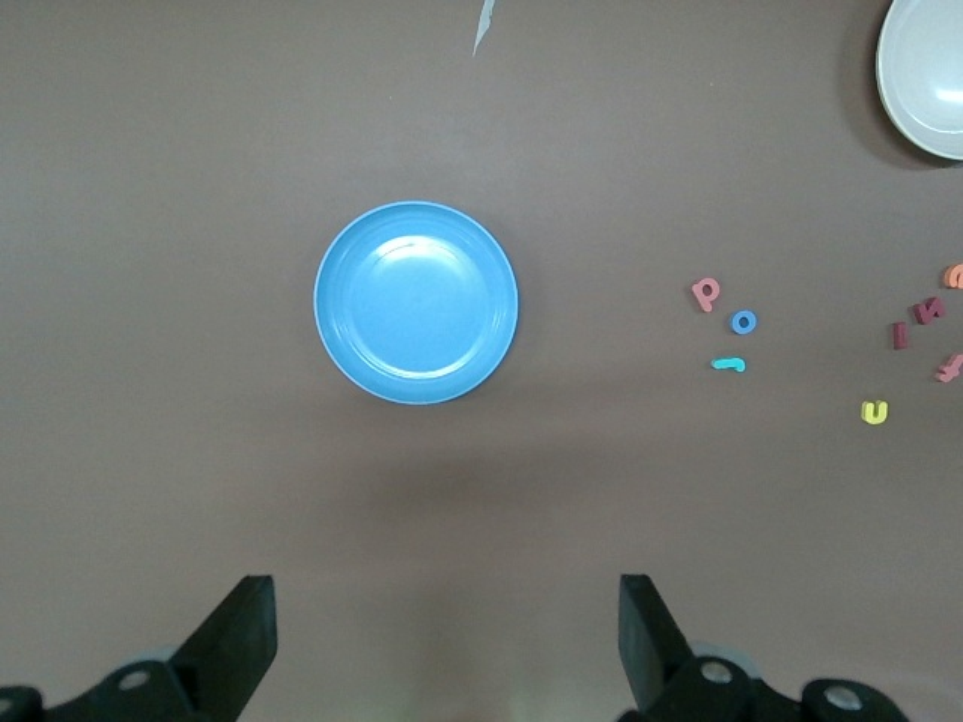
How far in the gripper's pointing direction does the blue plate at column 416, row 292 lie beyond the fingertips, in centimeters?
42.9 cm
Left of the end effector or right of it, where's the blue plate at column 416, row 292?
left
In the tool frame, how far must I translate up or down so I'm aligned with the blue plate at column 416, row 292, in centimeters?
up by 10.0 cm
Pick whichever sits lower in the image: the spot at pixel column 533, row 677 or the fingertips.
the spot at pixel column 533, row 677
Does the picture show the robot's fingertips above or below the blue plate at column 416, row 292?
below
